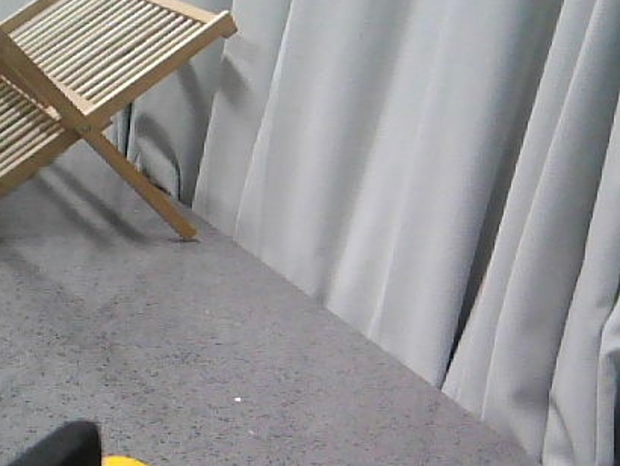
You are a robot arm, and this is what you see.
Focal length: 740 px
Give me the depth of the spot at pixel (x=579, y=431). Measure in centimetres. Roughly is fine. Looks like 56 centimetres.
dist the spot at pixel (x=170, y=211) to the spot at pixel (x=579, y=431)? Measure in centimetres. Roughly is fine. About 53 centimetres.
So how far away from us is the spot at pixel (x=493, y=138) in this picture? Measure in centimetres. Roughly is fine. Estimated at 65 centimetres.
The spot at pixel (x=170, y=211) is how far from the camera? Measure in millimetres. Looks like 895 millimetres.
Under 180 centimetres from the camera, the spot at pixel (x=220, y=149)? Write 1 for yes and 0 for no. 1
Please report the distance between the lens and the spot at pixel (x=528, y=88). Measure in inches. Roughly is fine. The camera is 25 inches from the spot at pixel (x=528, y=88).
